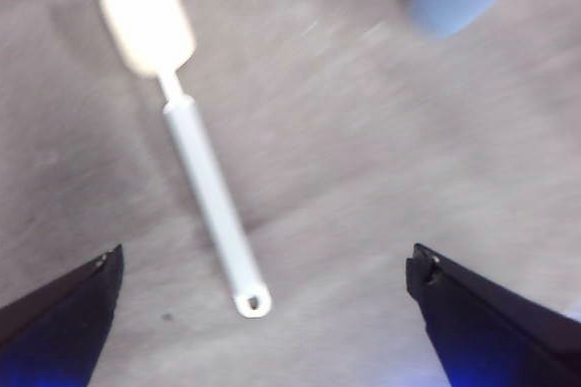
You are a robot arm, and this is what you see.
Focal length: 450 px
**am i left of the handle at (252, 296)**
No.

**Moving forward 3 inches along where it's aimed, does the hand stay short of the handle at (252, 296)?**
Yes.

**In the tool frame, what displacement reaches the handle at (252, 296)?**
Left by 0.4 inches, down by 4.8 inches and forward by 5.9 inches.

